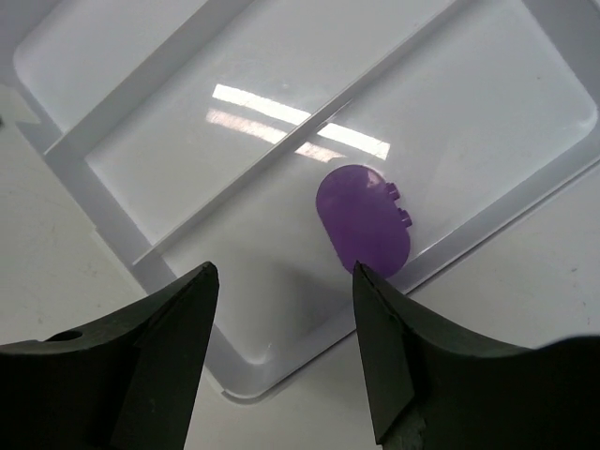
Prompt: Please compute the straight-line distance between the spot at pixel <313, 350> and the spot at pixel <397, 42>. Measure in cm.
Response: They're about 18.3 centimeters apart.

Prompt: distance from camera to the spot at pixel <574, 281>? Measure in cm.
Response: 22.1 centimeters from the camera.

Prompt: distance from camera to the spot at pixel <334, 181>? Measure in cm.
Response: That's 19.2 centimeters.

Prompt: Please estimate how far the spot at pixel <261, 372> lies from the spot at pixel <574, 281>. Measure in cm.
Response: They're about 20.2 centimeters apart.

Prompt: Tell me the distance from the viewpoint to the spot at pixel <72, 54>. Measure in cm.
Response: About 22.8 centimeters.

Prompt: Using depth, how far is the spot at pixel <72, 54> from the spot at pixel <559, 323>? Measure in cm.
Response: The distance is about 34.8 centimeters.

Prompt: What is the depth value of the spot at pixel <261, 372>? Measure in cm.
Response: Its depth is about 23.6 centimeters.

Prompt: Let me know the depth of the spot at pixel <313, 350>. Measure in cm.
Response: Somewhere near 21.1 centimeters.

